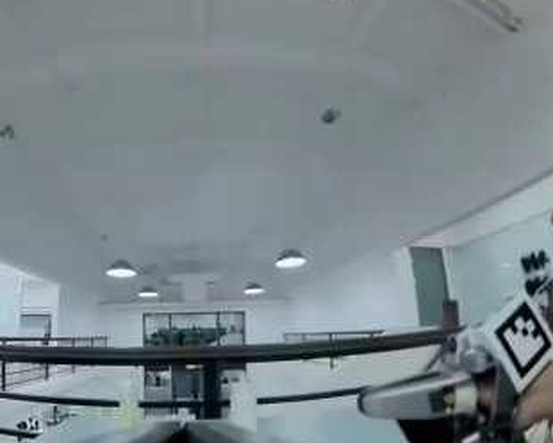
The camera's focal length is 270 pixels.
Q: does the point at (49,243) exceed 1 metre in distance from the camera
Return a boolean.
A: true
